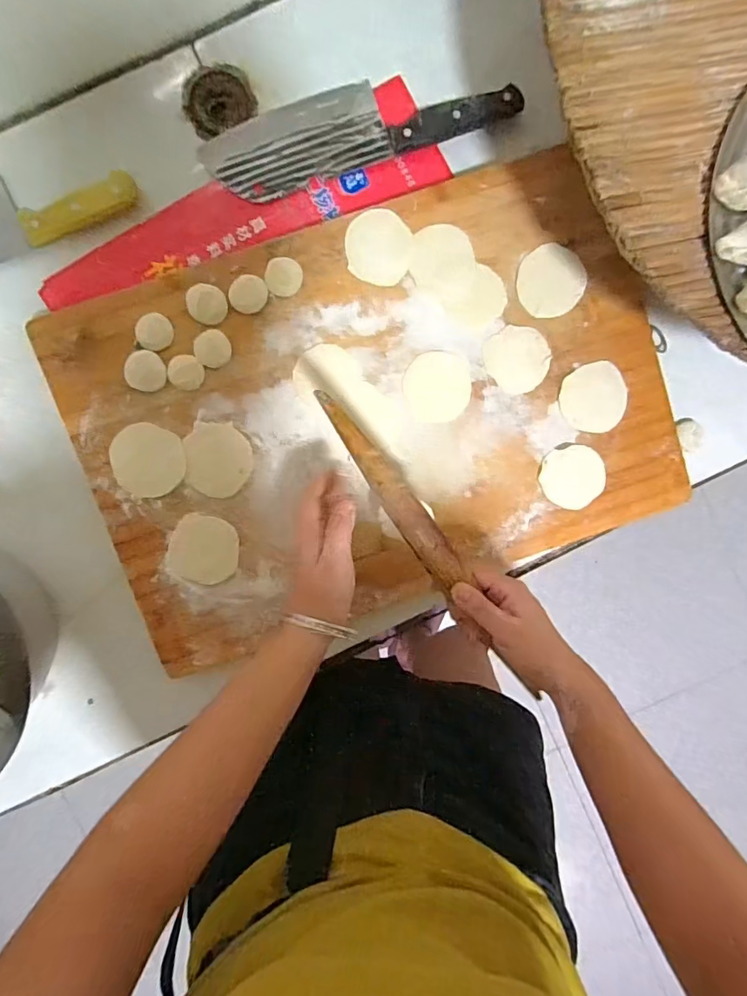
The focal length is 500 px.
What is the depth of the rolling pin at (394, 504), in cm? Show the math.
Edge pixels: (324, 390), (454, 586)
True size ~ 19.6 cm
Size in the image = sqrt((454 - 324)**2 + (586 - 390)**2) = 235 px
Distance from the camera = focal length * true size / size in the image = 500 * 19.6 / 235 = 41.7 cm
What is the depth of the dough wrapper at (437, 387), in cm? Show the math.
Edge pixels: (437, 351), (437, 424)
True size ~ 7.1 cm
Size in the image = 424 - 351 = 73 px
Distance from the camera = focal length * true size / size in the image = 500 * 7.1 / 73 = 48.6 cm
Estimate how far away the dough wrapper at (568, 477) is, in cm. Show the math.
Edge pixels: (538, 477), (606, 477)
True size ~ 6.7 cm
Size in the image = 606 - 538 = 68 px
Distance from the camera = focal length * true size / size in the image = 500 * 6.7 / 68 = 49.3 cm
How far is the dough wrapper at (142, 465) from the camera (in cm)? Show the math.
Edge pixels: (109, 460), (185, 460)
True size ~ 7.4 cm
Size in the image = 185 - 109 = 76 px
Distance from the camera = focal length * true size / size in the image = 500 * 7.4 / 76 = 48.7 cm
